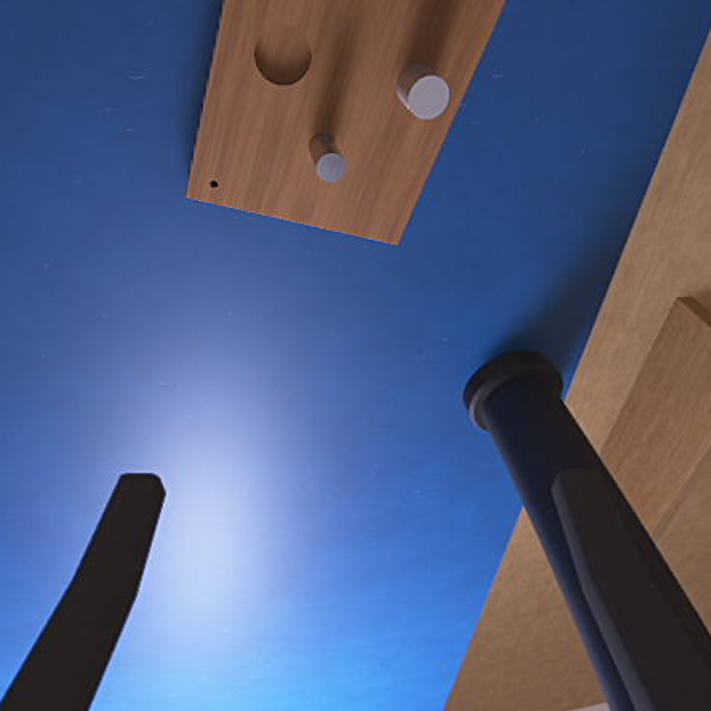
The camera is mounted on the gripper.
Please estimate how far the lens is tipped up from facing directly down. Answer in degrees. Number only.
43
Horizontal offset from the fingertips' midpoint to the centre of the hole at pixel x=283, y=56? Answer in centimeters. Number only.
3.3
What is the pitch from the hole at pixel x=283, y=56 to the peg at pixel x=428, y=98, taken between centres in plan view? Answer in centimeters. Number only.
7.6
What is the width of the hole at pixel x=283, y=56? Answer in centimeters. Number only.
3.0
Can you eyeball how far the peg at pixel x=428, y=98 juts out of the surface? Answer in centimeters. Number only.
2.6
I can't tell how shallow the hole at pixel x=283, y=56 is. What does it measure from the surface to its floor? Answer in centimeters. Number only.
0.5
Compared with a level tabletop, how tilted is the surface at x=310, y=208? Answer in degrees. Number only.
0
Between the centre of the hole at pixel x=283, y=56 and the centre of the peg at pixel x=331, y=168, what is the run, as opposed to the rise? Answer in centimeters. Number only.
5.4
